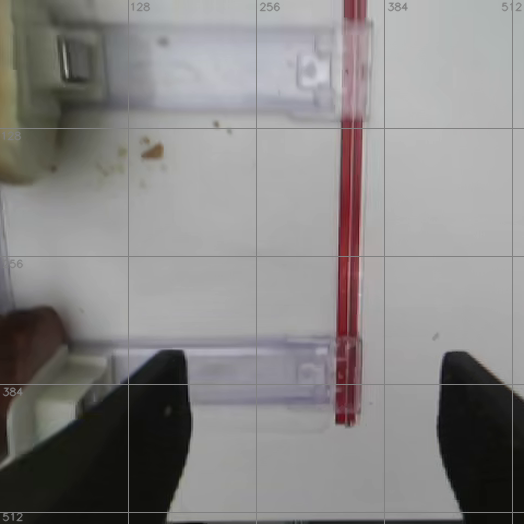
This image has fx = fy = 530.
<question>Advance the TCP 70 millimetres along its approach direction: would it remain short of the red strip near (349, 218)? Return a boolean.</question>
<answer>true</answer>
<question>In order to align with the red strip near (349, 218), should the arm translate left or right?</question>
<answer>right</answer>
